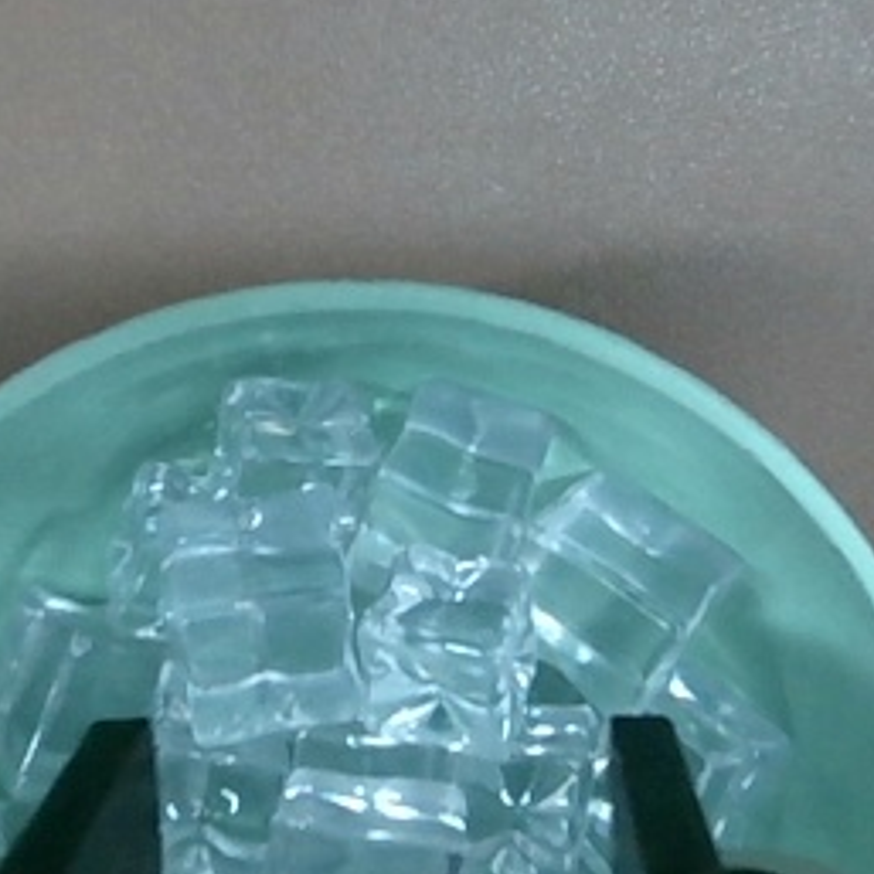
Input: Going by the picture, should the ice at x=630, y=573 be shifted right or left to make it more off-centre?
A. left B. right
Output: B.
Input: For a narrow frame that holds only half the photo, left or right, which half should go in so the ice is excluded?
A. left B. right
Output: A.
